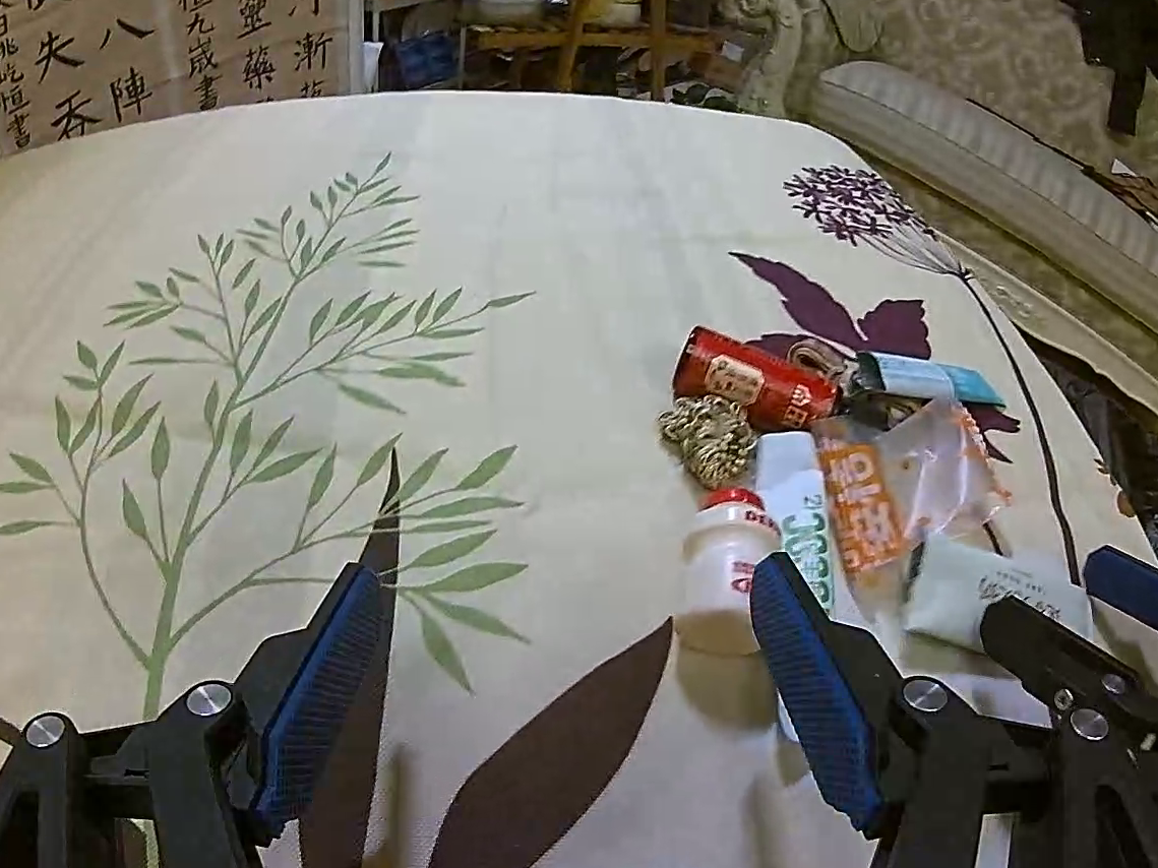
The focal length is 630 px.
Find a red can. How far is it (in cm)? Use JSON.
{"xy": [780, 397], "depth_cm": 18.5}
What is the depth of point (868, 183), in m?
0.358
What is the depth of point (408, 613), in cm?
14.6
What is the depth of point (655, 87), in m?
1.208
